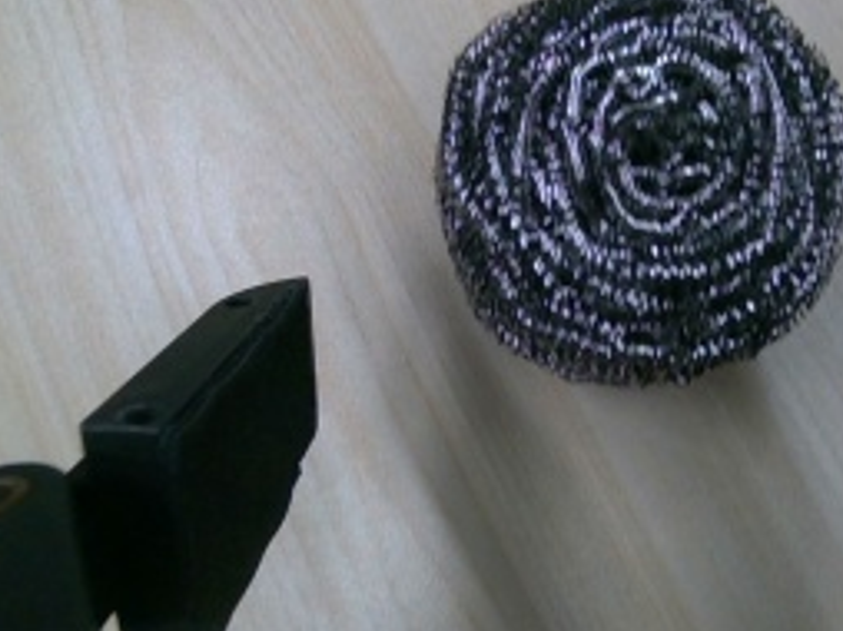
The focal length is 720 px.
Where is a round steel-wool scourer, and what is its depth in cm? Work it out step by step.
Pixel: (648, 141)
Endpoints: (456, 261), (837, 89)
Size in the image = √((837 - 456)² + (261 - 89)²) = 418 px
Actual size ≈ 5.7 cm
Depth = focal length × actual size / size in the image = 720 × 5.7 / 418 = 9.8 cm
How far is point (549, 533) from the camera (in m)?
0.124
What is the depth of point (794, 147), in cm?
9.4
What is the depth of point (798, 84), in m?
0.096
